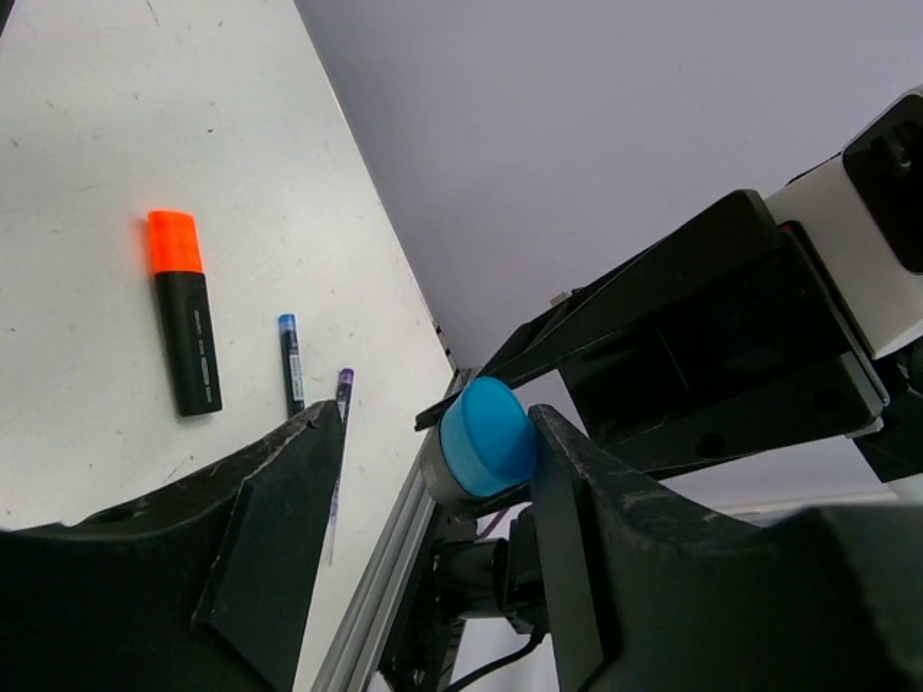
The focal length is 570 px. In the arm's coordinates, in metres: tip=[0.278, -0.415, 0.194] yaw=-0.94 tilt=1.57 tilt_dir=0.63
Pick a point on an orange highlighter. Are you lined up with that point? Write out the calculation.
Orange highlighter: pixel (183, 313)
Going straight down, the gripper lands at: (430, 415)
Offset right in the picture ≈ 0.018 m (as if seen from straight overhead; perspective puts the point's pixel left of the landing spot)
Offset up in the picture ≈ 0.111 m
Picture right, in the arm's axes = (cos(yaw), sin(yaw)) = (cos(-0.94), sin(-0.94)) = (0.590, -0.808)
Picture up, in the arm's axes = (-sin(yaw), cos(yaw)) = (0.808, 0.590)
Move = offset right * picture right + offset up * picture up = 0.018 * (0.590, -0.808) + 0.111 * (0.808, 0.590) = (0.100, 0.051) m
New position = tip + move = (0.278, -0.415) + (0.100, 0.051) = (0.378, -0.364) m
Distance to move = sqrt(0.100^2 + 0.051^2) = 0.112 m
Lined up (within 0.02 m)? 0.112 >= 0.02, so no
